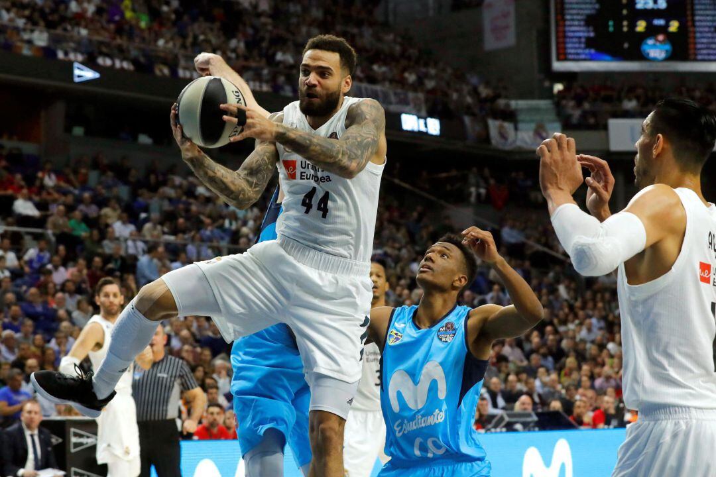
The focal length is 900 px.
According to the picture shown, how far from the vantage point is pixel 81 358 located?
24.5 ft

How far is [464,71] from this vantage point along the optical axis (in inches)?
1120

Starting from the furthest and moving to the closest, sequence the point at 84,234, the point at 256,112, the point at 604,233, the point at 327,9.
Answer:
the point at 327,9 > the point at 84,234 > the point at 256,112 > the point at 604,233

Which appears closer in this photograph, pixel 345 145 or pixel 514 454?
pixel 345 145

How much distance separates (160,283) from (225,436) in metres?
6.04

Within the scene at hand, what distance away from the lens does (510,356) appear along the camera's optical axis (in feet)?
52.7

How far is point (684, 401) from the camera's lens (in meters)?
3.23

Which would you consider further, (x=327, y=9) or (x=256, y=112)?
(x=327, y=9)

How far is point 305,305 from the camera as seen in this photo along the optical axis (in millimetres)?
4230

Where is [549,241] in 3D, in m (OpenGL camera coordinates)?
(5.10, -0.08, -23.92)

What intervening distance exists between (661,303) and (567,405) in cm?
1066

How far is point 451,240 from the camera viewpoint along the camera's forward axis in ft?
17.2

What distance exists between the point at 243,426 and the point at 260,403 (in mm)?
153

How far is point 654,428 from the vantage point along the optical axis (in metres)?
3.25

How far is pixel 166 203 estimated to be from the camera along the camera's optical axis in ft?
57.3

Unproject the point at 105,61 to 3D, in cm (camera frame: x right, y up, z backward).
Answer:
(-517, 361, -1833)

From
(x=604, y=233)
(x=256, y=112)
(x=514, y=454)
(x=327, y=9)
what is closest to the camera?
(x=604, y=233)

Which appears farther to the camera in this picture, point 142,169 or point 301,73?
point 142,169

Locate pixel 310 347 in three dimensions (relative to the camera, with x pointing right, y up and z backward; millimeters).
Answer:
(-222, -512, -4211)

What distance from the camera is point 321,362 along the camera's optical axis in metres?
4.18

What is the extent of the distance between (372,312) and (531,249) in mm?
18406

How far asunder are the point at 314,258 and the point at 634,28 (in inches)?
736

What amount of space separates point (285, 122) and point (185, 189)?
561 inches
